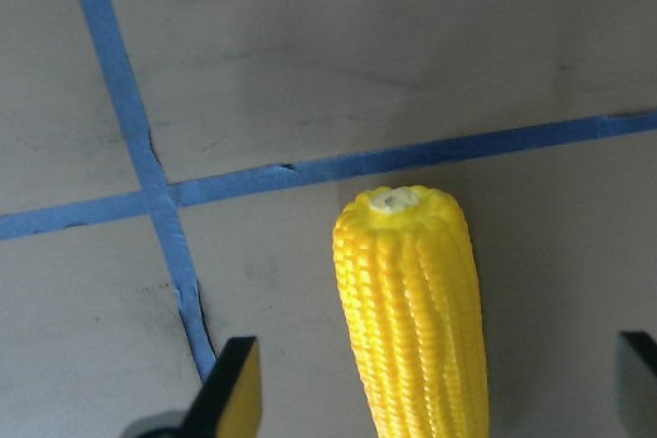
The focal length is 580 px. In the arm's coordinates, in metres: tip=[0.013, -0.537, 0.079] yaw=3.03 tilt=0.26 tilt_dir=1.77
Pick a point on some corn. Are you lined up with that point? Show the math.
Corn: pixel (407, 282)
Going straight down, the gripper lands at: (415, 272)
Offset right in the picture ≈ -0.003 m
Offset up in the picture ≈ -0.003 m
Picture right, in the arm's axes = (cos(yaw), sin(yaw)) = (cos(3.03), sin(3.03)) = (-0.994, 0.111)
Picture up, in the arm's axes = (-sin(yaw), cos(yaw)) = (-0.111, -0.994)
Move = offset right × picture right + offset up × picture up = -0.003 × (-0.994, 0.111) + (-0.003) × (-0.111, -0.994) = (0.003, 0.003) m
Goal = tip + move = (0.013, -0.537) + (0.003, 0.003) = (0.016, -0.534) m
Distance to move = √(0.003² + 0.003²) = 0.004 m
Lined up (within 0.02 m)? 0.004 < 0.02, so yes
